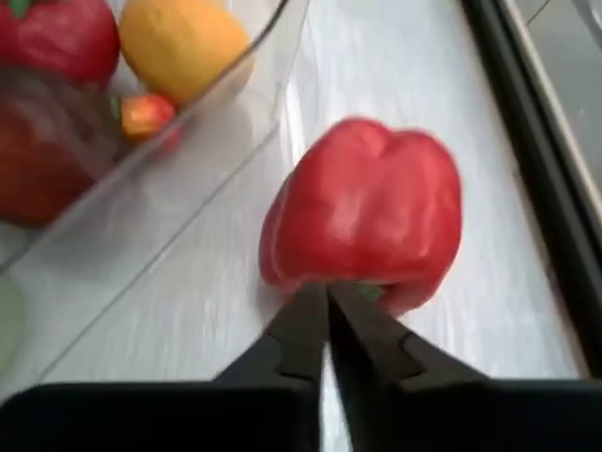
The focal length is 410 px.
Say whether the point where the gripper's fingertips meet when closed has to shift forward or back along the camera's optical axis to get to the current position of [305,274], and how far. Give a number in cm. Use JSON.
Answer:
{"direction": "forward", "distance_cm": 4.4}

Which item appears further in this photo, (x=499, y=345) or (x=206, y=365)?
(x=499, y=345)

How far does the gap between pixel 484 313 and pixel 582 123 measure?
1.69 metres

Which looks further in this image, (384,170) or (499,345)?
(499,345)

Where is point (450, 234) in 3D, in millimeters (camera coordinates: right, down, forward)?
(57, 3, 157)

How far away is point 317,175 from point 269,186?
0.07 meters

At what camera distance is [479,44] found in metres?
0.30

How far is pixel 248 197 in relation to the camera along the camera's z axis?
8.57 inches

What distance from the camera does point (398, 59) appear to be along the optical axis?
0.28 metres

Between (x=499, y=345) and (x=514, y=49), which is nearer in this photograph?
(x=499, y=345)

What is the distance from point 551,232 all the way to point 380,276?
0.13 metres

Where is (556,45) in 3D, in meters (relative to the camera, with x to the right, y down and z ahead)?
(1.063, -0.751, 1.730)

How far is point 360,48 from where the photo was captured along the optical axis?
28.2cm

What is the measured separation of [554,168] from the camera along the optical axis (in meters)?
0.23

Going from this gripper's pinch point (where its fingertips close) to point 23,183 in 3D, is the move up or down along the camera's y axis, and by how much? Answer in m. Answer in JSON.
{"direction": "up", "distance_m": 0.035}

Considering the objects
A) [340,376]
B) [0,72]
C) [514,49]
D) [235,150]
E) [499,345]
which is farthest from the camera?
[514,49]

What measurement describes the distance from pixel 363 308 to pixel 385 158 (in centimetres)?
9.1

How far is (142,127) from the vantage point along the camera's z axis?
0.18m

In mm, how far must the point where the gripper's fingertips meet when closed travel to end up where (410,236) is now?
54

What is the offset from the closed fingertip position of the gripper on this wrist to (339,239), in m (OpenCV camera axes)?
(0.007, -0.014, 0.039)

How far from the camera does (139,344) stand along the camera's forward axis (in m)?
0.18

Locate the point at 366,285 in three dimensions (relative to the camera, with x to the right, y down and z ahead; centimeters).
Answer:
(2.5, 2.3, 15.5)

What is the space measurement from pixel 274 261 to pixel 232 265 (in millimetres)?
42

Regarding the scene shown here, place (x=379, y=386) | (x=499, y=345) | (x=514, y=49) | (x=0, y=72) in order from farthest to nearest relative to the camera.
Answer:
(x=514, y=49), (x=499, y=345), (x=0, y=72), (x=379, y=386)

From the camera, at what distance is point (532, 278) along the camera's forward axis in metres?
0.22

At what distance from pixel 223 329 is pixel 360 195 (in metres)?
0.09

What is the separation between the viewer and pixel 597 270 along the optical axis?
0.21 meters
